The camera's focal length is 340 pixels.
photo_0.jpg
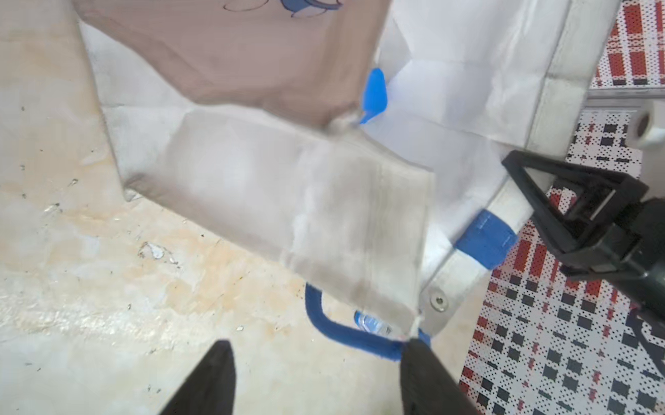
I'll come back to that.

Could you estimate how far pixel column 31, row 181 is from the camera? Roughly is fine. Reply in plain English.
Close to 23 centimetres.
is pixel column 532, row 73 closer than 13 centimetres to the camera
No
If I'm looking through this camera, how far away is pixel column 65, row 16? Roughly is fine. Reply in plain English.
22 centimetres or so.
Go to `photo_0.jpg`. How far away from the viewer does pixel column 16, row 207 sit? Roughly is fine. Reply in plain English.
About 23 centimetres.
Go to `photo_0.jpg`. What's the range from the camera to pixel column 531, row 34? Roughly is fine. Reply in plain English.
I'd say 27 centimetres.
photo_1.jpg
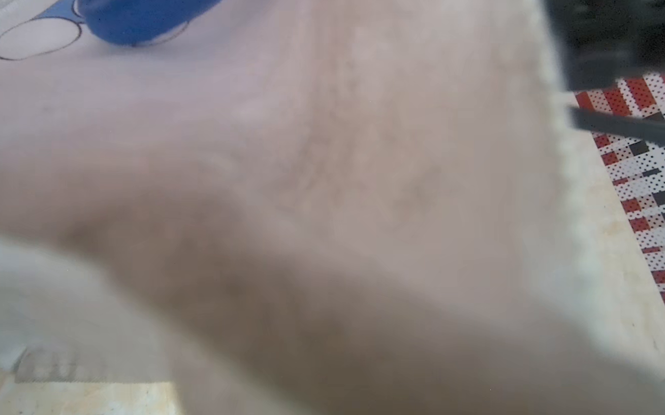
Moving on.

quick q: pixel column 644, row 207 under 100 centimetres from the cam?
Yes
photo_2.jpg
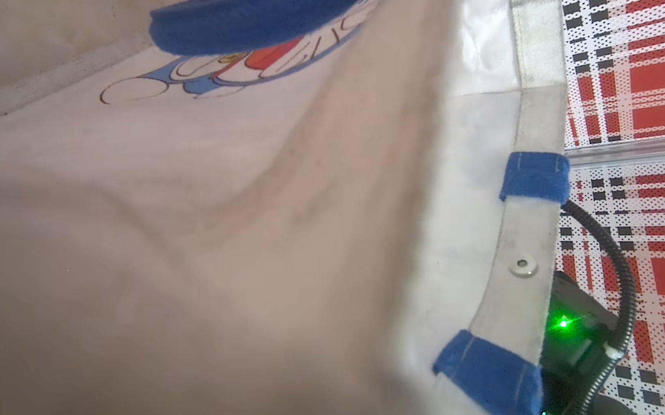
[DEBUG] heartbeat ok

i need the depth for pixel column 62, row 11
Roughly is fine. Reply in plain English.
20 centimetres, roughly.
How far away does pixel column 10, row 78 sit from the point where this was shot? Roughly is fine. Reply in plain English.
Its depth is about 18 centimetres.
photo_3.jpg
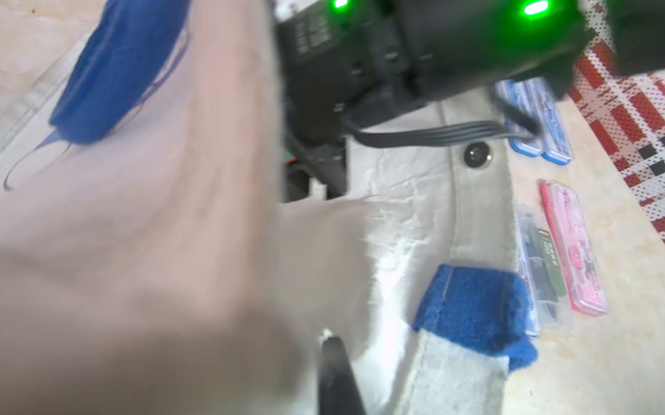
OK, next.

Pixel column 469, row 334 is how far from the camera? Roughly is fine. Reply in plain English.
Somewhere near 14 centimetres.
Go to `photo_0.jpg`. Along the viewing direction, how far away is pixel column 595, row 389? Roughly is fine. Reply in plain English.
I'd say 71 centimetres.
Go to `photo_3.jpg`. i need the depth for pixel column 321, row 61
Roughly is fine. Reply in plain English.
It's 12 centimetres away.
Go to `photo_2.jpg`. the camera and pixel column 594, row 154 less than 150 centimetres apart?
Yes
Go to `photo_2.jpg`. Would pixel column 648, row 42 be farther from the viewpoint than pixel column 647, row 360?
No
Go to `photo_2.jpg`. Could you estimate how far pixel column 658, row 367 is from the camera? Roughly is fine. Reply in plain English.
That's 68 centimetres.
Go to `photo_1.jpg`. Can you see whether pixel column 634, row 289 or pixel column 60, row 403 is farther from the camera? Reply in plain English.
Pixel column 634, row 289 is farther.
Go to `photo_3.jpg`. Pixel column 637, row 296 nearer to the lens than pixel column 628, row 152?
Yes
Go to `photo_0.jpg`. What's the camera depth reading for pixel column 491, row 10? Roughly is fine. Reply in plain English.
Around 28 centimetres.
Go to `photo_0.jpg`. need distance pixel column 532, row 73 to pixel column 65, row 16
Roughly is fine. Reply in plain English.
Somewhere around 37 centimetres.
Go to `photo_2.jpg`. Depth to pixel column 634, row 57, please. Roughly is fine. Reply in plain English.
Depth: 62 centimetres.
